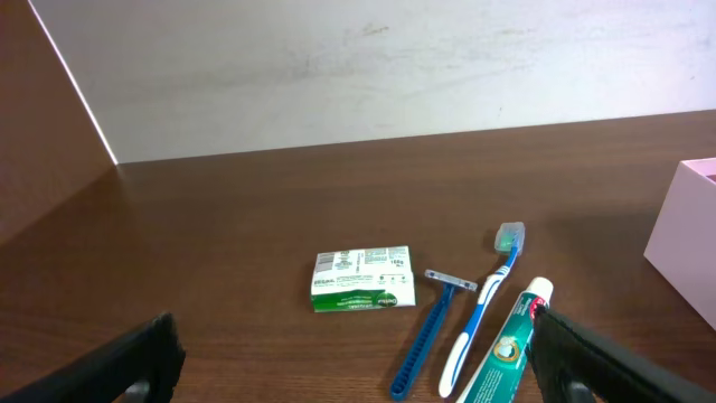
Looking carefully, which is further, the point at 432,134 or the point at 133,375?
the point at 432,134

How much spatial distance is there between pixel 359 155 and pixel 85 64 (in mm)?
481

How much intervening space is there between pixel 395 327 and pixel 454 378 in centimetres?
6.4

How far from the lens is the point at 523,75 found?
0.541m

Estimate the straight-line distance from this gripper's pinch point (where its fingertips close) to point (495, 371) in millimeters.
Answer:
179

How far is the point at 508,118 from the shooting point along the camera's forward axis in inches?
22.76

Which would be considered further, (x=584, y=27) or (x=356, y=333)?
(x=584, y=27)

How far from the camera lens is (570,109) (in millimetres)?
561

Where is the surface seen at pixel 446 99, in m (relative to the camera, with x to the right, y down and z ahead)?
(0.139, -0.163, 0.572)

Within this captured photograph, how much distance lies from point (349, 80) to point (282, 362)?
0.431m

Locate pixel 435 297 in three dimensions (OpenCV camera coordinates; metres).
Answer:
(0.066, 0.081, 0.310)

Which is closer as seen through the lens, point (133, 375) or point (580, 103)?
point (133, 375)

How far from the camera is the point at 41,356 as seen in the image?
12.41 inches

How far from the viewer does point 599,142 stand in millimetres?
503

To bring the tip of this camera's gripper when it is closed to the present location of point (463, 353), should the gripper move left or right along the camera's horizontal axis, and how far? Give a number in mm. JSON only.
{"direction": "right", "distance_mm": 75}

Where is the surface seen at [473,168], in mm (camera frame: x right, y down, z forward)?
(156, -46, 492)

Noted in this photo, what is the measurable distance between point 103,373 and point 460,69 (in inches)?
22.38

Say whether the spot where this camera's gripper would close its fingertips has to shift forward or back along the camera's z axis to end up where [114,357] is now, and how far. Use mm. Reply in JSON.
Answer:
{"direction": "back", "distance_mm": 25}

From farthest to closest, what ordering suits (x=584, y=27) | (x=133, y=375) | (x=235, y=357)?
1. (x=584, y=27)
2. (x=235, y=357)
3. (x=133, y=375)

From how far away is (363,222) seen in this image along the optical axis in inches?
16.54

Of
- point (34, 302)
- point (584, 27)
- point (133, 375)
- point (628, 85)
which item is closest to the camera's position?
point (133, 375)

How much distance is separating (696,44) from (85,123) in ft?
3.177

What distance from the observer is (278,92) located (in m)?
0.590

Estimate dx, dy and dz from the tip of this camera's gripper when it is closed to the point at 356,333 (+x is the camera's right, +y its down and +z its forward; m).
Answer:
(-0.001, 0.071, 0.196)

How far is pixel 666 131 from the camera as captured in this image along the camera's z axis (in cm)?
50.4

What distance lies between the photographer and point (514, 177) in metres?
0.458

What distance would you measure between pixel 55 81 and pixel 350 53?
490 mm
